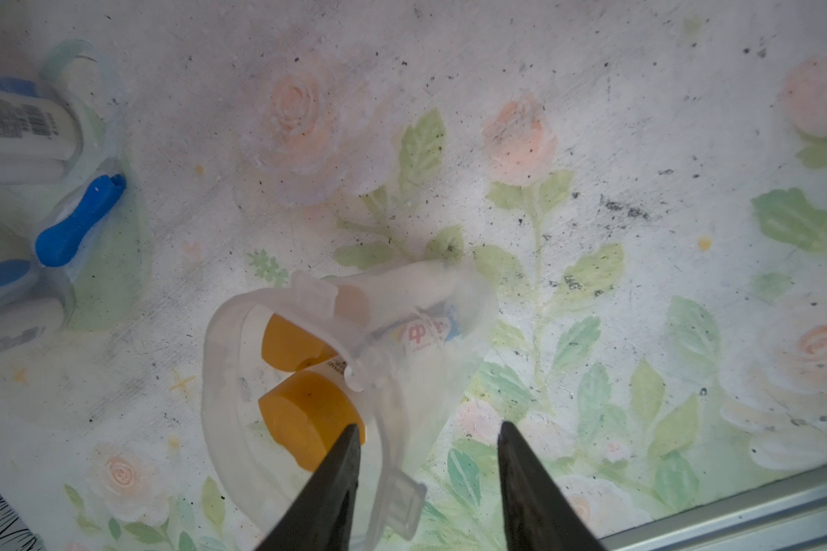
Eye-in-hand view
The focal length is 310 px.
[request] What's the vertical misalignment between the gripper heading and the blue toothbrush near (93, 208), seen in the wrist cam in centimeters? Roughly is fine.
[reply] 2 up
[request] What side-to-side motion aligns the claw with the blue toothbrush near (93, 208) in centimeters? Roughly is fine.
[reply] 26 left
[request] Tool tip moves 34 centimetres along its heading. Still short of the blue toothbrush near (93, 208) afterwards? (Y/N)
[reply] N
